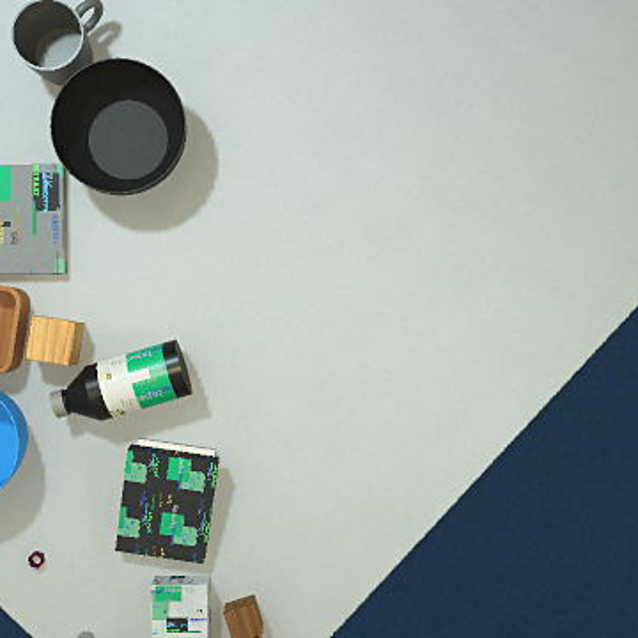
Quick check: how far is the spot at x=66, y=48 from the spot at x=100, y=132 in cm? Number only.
10.3
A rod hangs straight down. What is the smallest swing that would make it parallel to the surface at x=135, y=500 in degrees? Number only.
80
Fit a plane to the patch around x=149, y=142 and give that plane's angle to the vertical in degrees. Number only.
90
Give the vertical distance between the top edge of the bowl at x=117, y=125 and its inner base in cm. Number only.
6.9
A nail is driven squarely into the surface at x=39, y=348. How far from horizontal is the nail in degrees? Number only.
90
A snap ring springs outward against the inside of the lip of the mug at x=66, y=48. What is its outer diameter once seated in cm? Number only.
7.2
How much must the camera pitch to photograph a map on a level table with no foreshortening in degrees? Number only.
4
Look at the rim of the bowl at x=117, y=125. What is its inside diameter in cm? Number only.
14.2
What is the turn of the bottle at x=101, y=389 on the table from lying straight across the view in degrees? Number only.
17
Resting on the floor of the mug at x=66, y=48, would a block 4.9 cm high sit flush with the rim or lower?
Yes
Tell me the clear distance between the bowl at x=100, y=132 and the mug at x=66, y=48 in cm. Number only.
1.1
